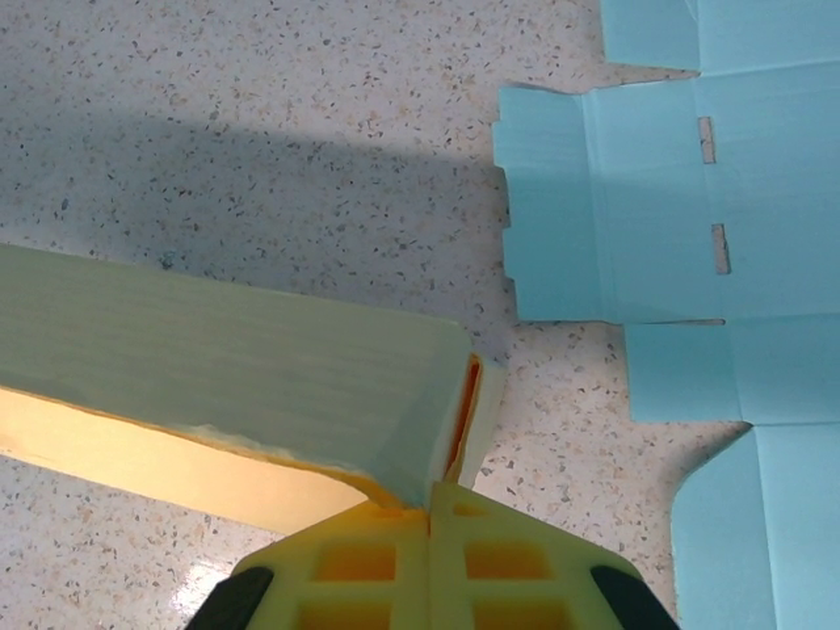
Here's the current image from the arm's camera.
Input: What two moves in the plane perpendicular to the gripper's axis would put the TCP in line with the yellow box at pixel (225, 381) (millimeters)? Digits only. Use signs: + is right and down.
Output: (-36, -23)
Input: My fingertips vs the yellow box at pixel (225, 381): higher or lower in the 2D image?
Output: lower
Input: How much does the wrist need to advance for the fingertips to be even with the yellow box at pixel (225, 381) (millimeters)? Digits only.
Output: 8
